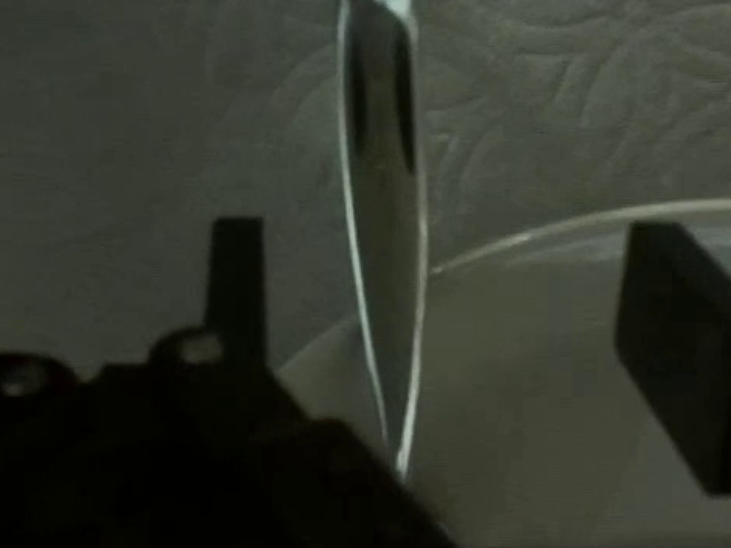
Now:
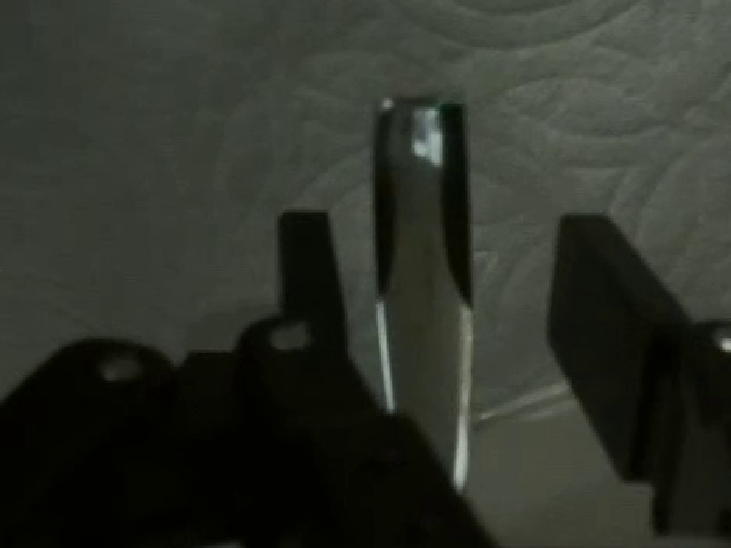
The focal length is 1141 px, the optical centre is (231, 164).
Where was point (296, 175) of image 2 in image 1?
[278, 62]
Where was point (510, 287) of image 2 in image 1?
[470, 167]
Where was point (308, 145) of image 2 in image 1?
[288, 34]
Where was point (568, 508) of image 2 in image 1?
[522, 370]
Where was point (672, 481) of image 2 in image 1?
on the gripper
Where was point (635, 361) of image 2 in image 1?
on the gripper
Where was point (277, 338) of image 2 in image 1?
on the gripper
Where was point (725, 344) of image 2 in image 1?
on the gripper
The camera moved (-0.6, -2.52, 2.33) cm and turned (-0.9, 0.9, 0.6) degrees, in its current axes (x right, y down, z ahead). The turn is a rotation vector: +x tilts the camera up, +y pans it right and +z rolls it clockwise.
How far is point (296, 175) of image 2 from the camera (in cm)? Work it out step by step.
In image 1: (278, 62)
Lens distortion: small
Without the rotation = (278, 62) rotated by (0.9, -0.9, -0.6) degrees = (259, 44)
Shift in y = 44 - 175 = -131 px
Pixels from centre = 44 - 164 = -120 px
Depth = (focal length * move down - pixels from centre * move ahead) / shift = (1141 * (-2.52) - (-120) * 2.33) / (-131) = (-2875.32 - (-279.6)) / (-131) = -2595.72 / (-131) = 19.8 cm
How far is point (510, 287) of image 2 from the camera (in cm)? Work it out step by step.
In image 1: (470, 167)
Lens distortion: small
Without the rotation = (470, 167) rotated by (0.9, -0.9, -0.6) degrees = (451, 147)
Shift in y = 147 - 287 = -140 px
Pixels from centre = 147 - 164 = -17 px
Depth = (focal length * move down - pixels from centre * move ahead) / shift = (1141 * (-2.52) - (-17) * 2.33) / (-140) = (-2875.32 - (-39.61)) / (-140) = -2835.71 / (-140) = 20.3 cm
